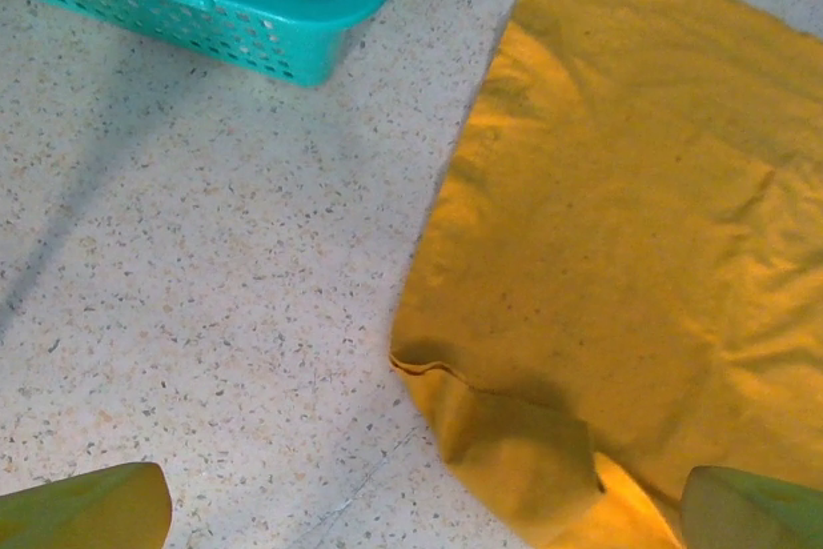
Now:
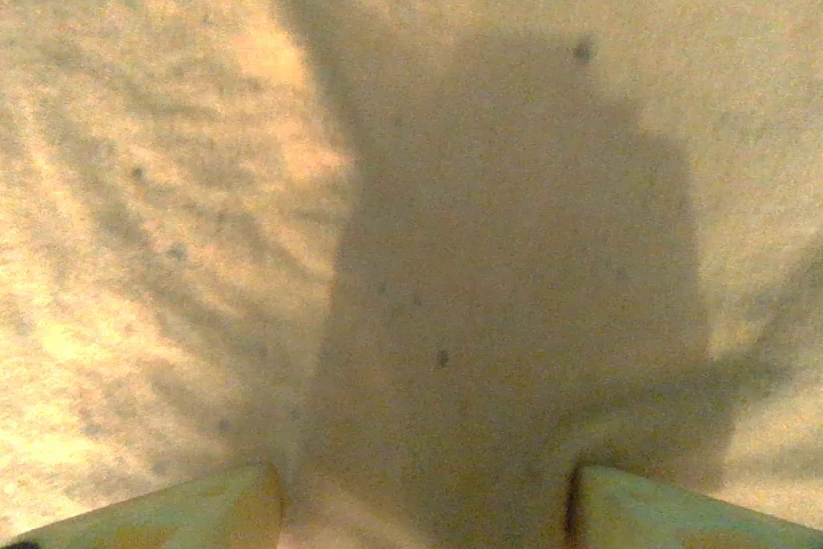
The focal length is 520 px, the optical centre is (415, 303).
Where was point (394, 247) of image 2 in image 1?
[571, 145]
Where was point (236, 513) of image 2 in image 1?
on the gripper
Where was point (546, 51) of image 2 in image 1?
[606, 102]
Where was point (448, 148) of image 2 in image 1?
[584, 122]
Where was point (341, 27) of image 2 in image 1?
[554, 90]
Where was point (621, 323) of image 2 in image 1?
[632, 169]
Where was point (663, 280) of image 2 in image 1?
[641, 159]
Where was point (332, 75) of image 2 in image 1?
[552, 101]
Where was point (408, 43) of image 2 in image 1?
[572, 96]
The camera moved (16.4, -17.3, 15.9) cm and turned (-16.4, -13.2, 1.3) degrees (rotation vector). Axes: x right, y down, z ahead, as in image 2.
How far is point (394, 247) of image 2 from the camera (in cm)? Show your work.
Match in image 1: (571, 145)
Lens distortion: small
Corrected for the turn = (571, 145) rotated by (16.4, 13.2, -1.3) degrees = (746, -77)
Disparity in x = 746 - 394 = 352 px
Pixels from centre = 746 - 415 = 331 px
Depth = (focal length * move right - pixels from centre * move ahead) / disparity = (520 * 16.4 - 331 * 15.9) / 352 = (8528 - 5262.9) / 352 = 3265.1 / 352 = 9.3 cm
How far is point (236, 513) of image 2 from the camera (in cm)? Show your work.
Match in image 1: it moves with the camera, so can't triangulate
Depth: about 7.5 cm
